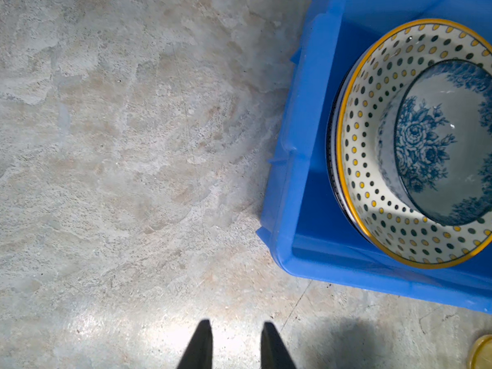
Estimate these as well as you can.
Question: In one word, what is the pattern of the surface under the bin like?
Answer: Mottled

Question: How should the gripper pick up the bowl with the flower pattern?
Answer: Gently, by its rim.

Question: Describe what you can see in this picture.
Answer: A blue plastic bin holds stacked bowls, including a dotted one with a yellow rim and a smaller one with a blue flower pattern. The bin sits on a mottled beige and grey surface. The dark tips of a gripper show at the bottom edge, and part of a yellow-rimmed object is at the lower right.

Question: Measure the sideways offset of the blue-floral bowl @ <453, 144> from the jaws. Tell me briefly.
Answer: Roughly 7.9 inches to the right for the blue-floral bowl @ <453, 144>.

